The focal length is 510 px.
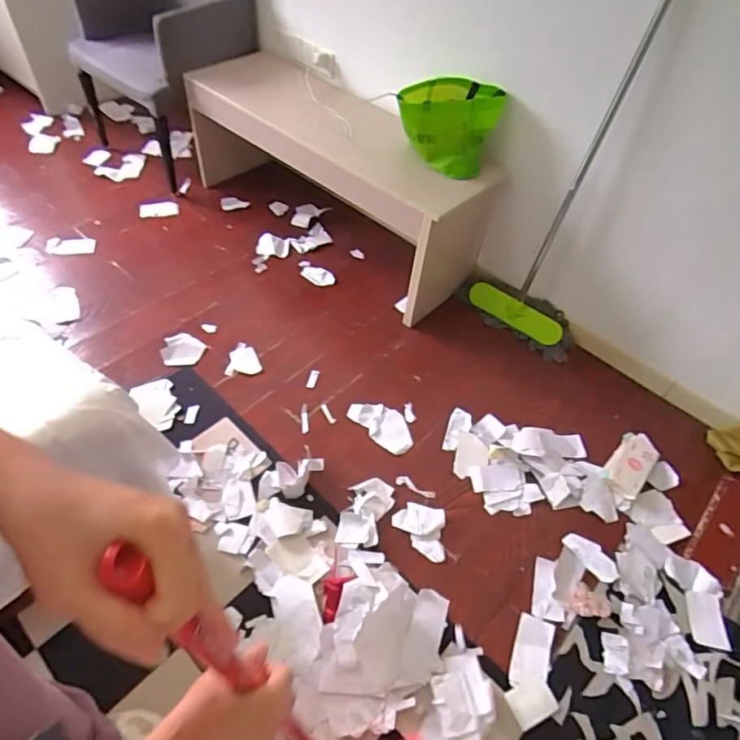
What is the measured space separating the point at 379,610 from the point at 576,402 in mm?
944

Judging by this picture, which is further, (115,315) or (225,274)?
(225,274)

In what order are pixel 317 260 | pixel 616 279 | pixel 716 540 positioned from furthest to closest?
1. pixel 317 260
2. pixel 616 279
3. pixel 716 540

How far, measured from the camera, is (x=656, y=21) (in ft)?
3.769

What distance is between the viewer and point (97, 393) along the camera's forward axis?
1052mm

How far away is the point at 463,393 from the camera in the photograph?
1785mm

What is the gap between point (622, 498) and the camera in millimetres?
1447

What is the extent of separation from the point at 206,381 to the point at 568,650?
1.238 meters

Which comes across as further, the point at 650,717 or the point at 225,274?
the point at 225,274

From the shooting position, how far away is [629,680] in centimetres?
116.6

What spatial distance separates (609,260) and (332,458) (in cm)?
109.6

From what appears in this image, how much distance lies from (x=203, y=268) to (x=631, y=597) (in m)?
1.802

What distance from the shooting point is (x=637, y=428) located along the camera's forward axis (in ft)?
5.315

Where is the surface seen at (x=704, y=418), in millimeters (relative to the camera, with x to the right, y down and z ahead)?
(1085, 157, 1643)

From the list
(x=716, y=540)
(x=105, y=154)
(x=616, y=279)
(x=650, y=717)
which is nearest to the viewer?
(x=650, y=717)

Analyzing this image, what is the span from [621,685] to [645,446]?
26.92 inches

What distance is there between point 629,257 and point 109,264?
6.036 feet

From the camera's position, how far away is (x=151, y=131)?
2.325 meters

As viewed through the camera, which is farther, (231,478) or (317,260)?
(317,260)

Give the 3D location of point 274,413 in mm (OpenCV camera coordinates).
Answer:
(-291, 132, 1541)

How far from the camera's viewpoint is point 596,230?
161.4cm

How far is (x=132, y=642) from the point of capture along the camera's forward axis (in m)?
0.250

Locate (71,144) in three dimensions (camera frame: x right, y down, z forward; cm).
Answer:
(-138.3, -104.7, 235.1)
